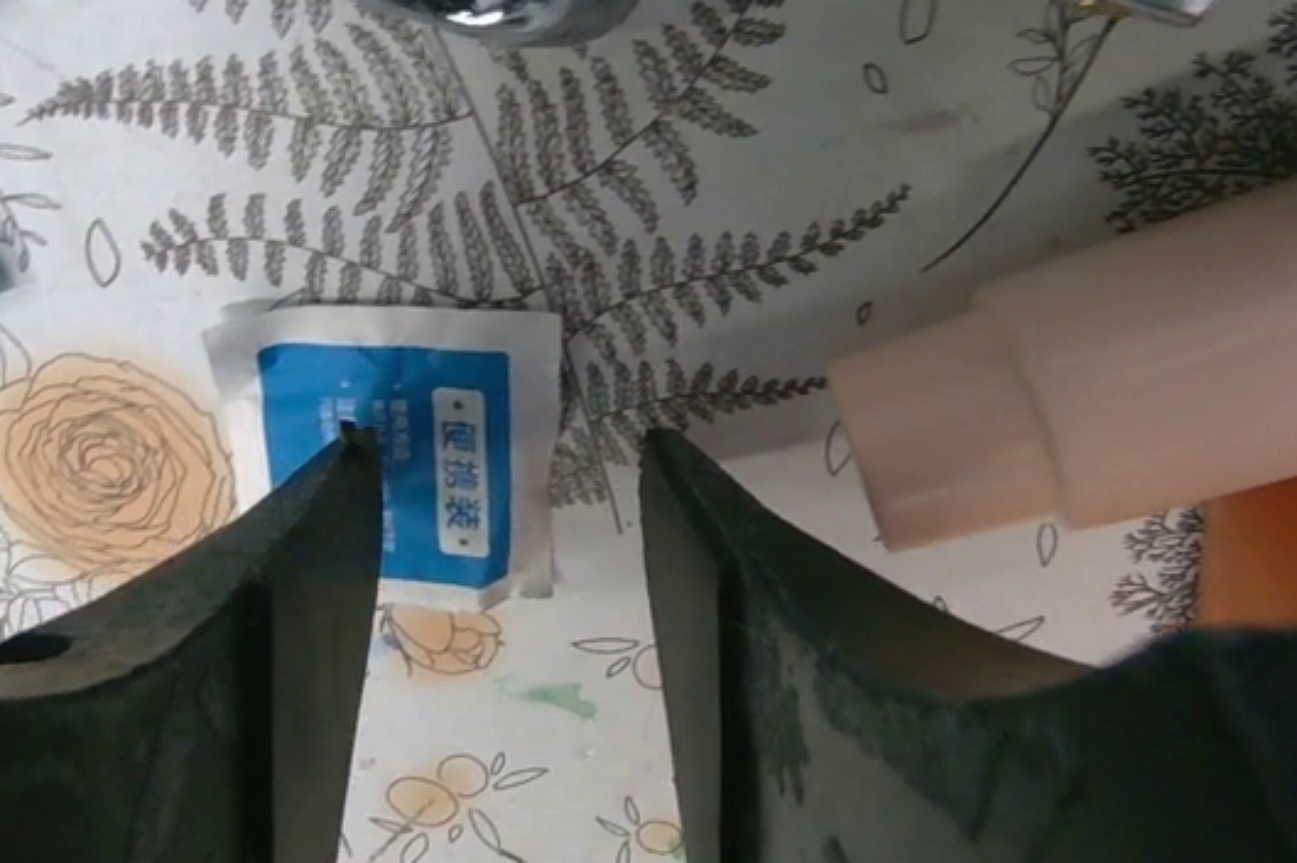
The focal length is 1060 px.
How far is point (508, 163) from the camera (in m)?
0.14
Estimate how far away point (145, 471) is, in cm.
15.9
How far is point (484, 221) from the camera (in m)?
0.14
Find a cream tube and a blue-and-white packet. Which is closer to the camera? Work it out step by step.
Cream tube: pixel (1232, 346), depth ≈ 11.1 cm
Blue-and-white packet: pixel (413, 459), depth ≈ 15.2 cm
Depths: 11.1 < 15.2
Closer: cream tube
